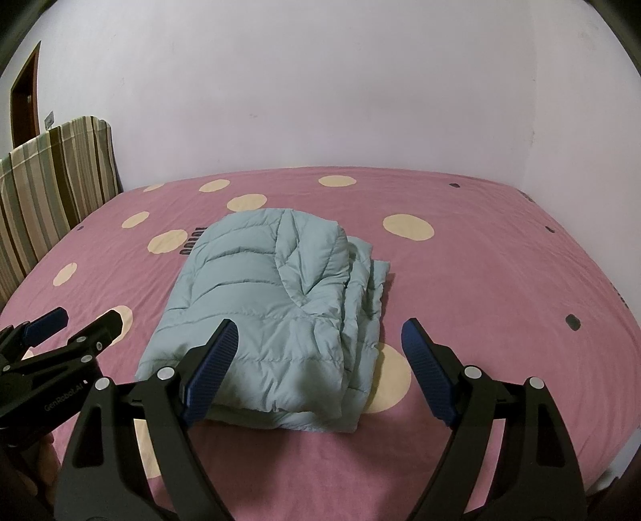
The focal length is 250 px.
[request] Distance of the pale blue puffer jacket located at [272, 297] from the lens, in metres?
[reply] about 0.233 metres
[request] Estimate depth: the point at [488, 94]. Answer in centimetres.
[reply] about 58.5 centimetres
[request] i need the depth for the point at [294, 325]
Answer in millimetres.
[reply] about 205 millimetres
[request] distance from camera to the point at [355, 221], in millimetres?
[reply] about 503 millimetres
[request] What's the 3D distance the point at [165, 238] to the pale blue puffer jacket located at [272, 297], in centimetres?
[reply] about 41.9 centimetres
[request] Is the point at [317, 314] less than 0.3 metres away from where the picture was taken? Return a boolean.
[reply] true
